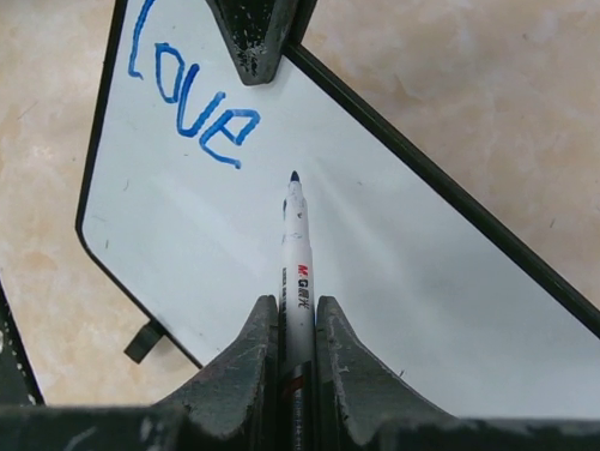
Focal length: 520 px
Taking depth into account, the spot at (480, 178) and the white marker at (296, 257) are 9.2 inches apart.
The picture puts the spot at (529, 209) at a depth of 13.4 inches.
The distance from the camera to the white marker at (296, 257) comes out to 5.9 inches.
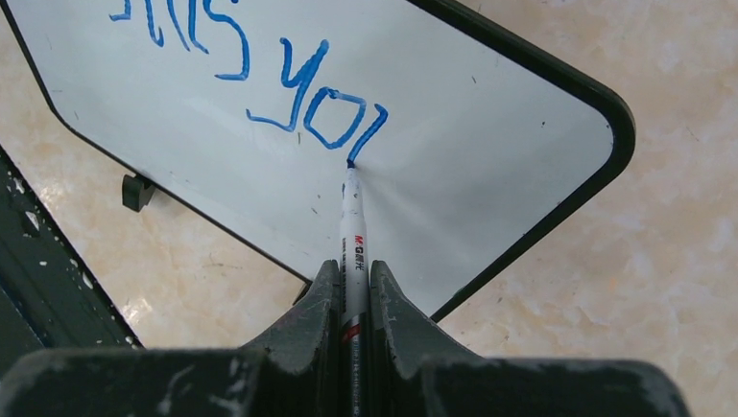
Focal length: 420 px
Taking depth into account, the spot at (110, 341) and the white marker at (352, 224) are 11.5 inches apart.
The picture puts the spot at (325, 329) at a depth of 3.3 inches.
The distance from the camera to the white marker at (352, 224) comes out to 6.0 inches.
